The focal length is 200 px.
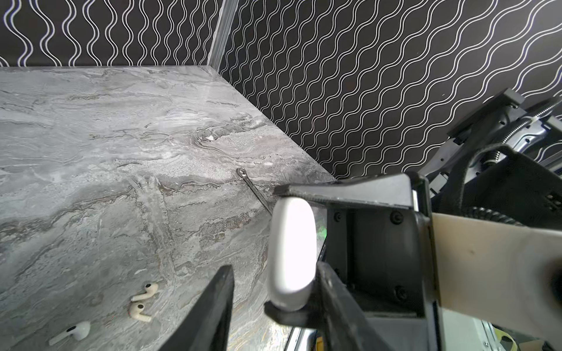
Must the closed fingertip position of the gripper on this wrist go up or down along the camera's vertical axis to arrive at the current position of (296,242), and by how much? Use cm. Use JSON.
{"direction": "up", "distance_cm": 1.8}

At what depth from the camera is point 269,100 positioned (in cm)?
80.9

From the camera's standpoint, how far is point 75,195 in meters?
0.31

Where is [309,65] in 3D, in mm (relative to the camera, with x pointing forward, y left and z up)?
(679, -115, 319)

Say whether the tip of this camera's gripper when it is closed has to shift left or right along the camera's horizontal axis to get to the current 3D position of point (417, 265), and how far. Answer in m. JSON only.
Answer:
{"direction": "right", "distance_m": 0.079}

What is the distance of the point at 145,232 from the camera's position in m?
0.32

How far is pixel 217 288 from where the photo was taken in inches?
3.03

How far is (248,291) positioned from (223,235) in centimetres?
10.4

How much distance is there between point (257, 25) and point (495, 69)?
2.296 ft

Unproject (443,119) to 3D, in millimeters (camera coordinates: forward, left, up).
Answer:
(545, -466, 115)

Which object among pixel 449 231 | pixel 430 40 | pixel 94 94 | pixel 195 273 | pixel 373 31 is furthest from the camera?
pixel 373 31

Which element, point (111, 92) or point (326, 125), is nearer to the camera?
point (111, 92)

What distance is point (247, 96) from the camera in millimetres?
858

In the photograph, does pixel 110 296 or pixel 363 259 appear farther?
pixel 110 296

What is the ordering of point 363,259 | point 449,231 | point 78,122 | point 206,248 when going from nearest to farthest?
point 449,231, point 363,259, point 206,248, point 78,122

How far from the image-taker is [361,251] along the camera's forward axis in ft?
0.46

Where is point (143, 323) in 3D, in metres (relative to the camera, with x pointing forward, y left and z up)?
(0.258, 0.174, -0.195)

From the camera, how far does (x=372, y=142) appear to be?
2.168ft

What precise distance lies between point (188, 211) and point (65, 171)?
7.86 inches

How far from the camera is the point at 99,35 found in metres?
0.50

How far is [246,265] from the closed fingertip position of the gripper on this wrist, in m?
0.31

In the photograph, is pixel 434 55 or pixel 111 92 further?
pixel 434 55

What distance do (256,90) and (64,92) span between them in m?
0.57

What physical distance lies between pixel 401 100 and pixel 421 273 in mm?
600

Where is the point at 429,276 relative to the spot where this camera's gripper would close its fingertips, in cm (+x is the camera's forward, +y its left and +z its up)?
(1.8, -8.9, -0.9)

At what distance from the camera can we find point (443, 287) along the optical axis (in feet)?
0.37

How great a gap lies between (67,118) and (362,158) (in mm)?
781
